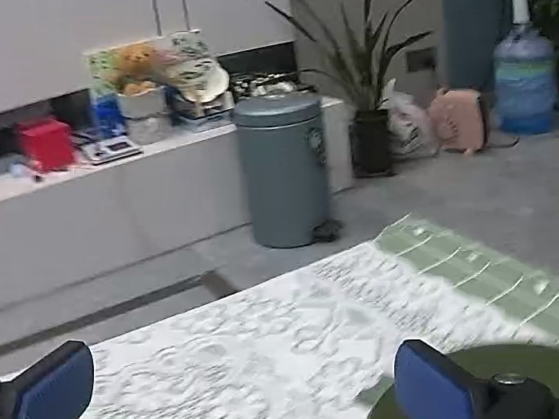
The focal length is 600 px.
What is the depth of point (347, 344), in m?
0.555
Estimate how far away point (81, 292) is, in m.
1.641
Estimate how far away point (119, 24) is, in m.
1.796
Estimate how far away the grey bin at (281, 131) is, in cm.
171.7
